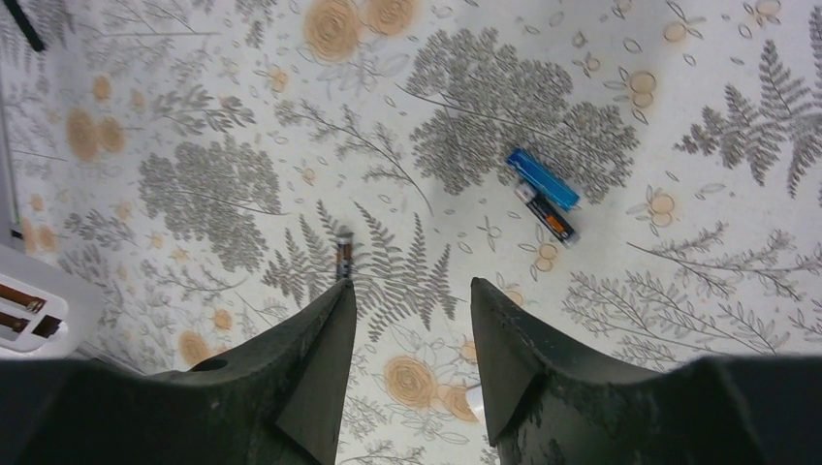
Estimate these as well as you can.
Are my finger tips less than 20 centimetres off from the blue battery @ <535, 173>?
yes
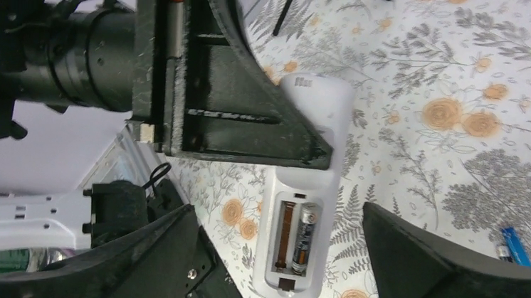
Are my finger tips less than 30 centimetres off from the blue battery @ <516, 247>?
yes
